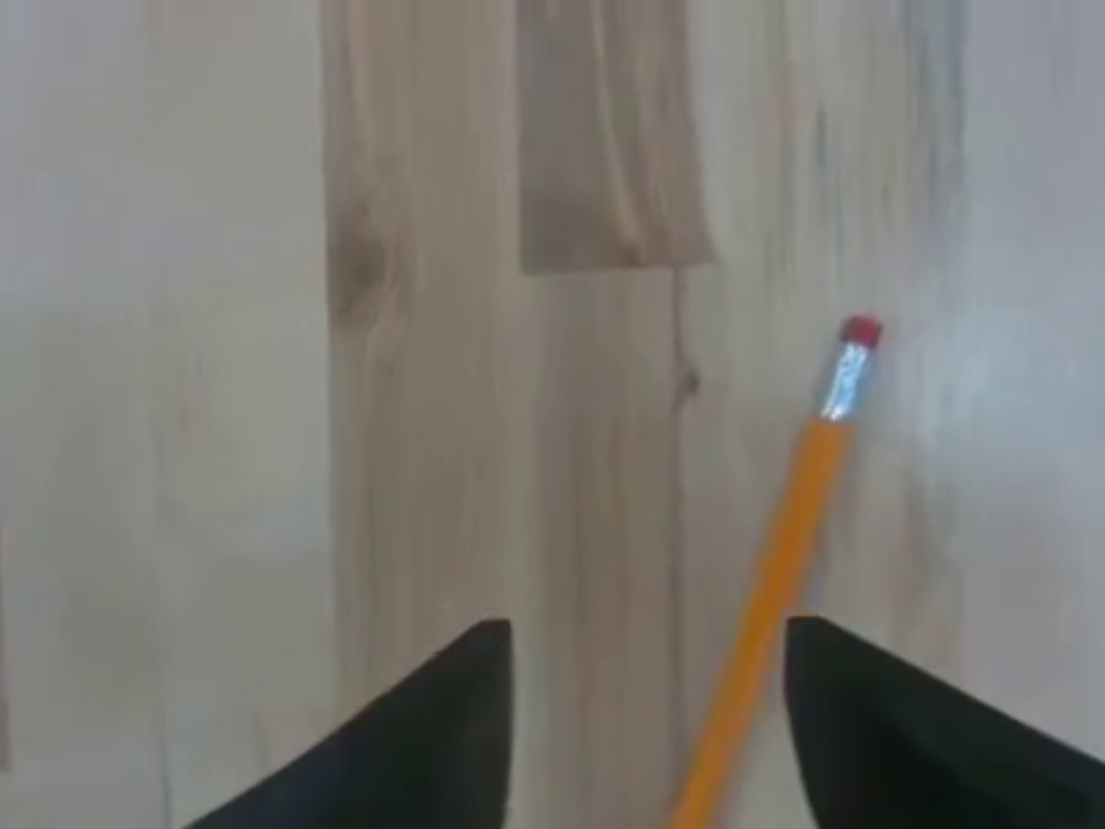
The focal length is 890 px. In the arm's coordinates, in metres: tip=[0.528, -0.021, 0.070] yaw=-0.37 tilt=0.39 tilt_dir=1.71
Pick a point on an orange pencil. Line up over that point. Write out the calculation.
Orange pencil: at (825, 437)
Where the gripper would land: (690, 578)
Offset right in the image ≈ 0.026 m
Offset up in the image ≈ 0.029 m
Image right, in the arm's axes = (cos(yaw), sin(yaw)) = (cos(-0.37), sin(-0.37)) = (0.932, -0.362)
Image up, in the arm's axes = (-sin(yaw), cos(yaw)) = (0.362, 0.932)
Move = offset right × image right + offset up × image up = 0.026 × (0.932, -0.362) + 0.029 × (0.362, 0.932) = (0.035, 0.018) m
New position = tip + move = (0.528, -0.021) + (0.035, 0.018) = (0.563, -0.003) m
Length of the move = √(0.035² + 0.018²) = 0.039 m
Lined up already (within 0.02 m)? 0.039 ≥ 0.02, so no
